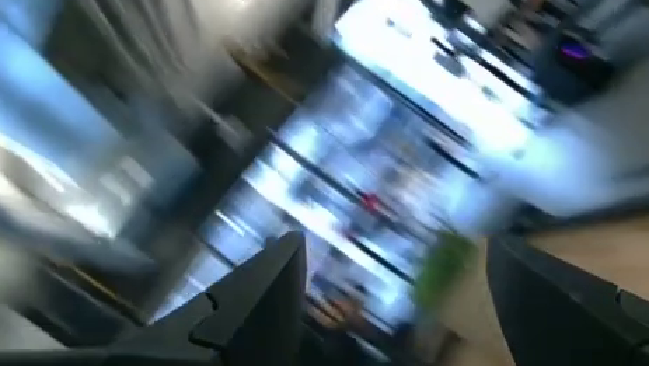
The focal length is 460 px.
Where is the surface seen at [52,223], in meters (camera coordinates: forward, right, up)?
(2.521, -1.422, -0.213)

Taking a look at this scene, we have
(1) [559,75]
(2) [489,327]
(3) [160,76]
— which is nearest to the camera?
(2) [489,327]

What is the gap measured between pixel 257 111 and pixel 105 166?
3.917 ft

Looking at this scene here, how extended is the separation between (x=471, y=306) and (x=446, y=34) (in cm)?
340.6

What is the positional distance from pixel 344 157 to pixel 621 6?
2356 mm

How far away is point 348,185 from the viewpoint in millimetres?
3582

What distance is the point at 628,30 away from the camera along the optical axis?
316.8cm

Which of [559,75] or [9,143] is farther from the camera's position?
[559,75]

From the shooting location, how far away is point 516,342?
89mm

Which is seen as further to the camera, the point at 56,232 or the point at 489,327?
the point at 56,232

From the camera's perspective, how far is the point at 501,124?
141.70 inches

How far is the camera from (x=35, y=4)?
191.3cm

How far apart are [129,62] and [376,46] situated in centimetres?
190.7

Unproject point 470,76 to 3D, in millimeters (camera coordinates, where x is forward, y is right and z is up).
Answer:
(3606, 1189, 866)

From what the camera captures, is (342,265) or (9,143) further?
(342,265)

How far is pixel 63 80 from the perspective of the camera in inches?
89.68

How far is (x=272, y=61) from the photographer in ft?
11.982

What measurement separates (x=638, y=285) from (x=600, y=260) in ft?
0.285

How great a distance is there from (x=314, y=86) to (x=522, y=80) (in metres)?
1.668

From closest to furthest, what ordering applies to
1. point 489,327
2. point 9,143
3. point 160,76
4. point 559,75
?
point 489,327 < point 9,143 < point 160,76 < point 559,75

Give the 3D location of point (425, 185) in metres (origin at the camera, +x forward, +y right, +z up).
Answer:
(3.589, 0.811, -0.022)

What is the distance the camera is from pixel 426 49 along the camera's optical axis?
11.928 ft

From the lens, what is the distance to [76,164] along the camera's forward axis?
2.626 metres
